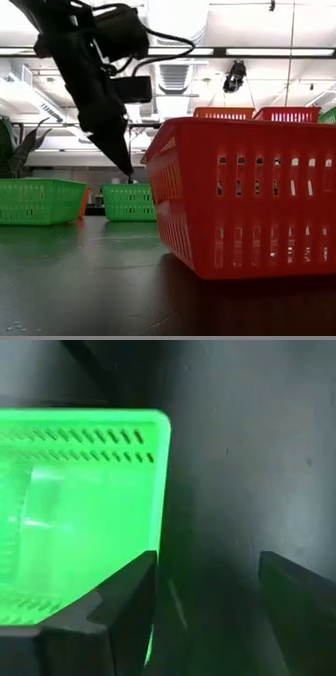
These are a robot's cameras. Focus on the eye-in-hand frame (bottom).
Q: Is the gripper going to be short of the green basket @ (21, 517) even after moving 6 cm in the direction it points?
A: yes
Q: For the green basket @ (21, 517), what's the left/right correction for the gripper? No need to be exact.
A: That's 12 cm left.
